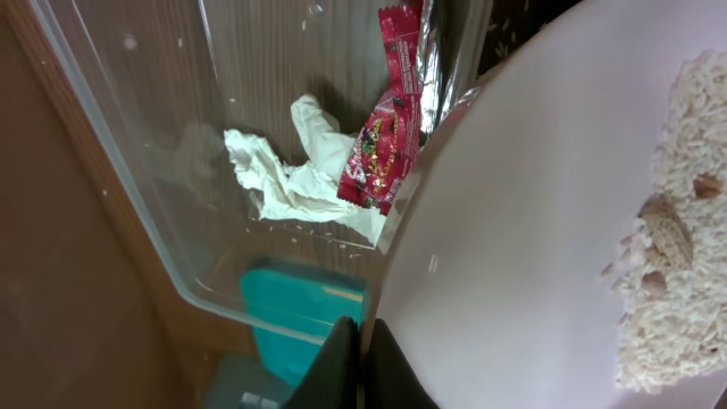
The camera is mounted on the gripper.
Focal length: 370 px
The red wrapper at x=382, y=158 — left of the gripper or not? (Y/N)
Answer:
N
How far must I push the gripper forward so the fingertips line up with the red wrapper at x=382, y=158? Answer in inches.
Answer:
about 6.5 inches
